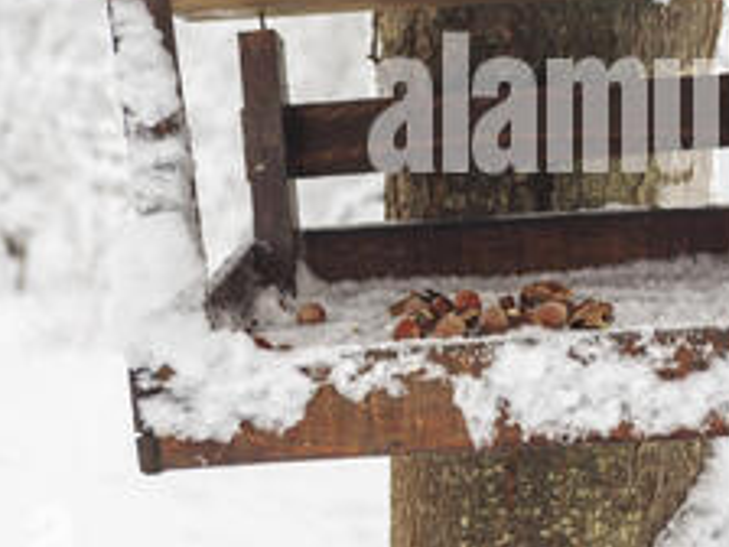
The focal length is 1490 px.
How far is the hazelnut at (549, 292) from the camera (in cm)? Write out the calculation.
Opposite edges: (519, 295), (572, 292)
Real size: about 2.6 cm
Apparent size = sqrt((572 - 519)^2 + (295 - 292)^2) = 53 px
Depth = focal length * real size / apparent size = 1490 * 2.6 / 53 = 73.1 cm
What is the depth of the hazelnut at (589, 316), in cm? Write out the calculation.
Opposite edges: (570, 316), (615, 316)
Real size: about 2.0 cm
Apparent size = 615 - 570 = 45 px
Depth = focal length * real size / apparent size = 1490 * 2.0 / 45 = 66.2 cm
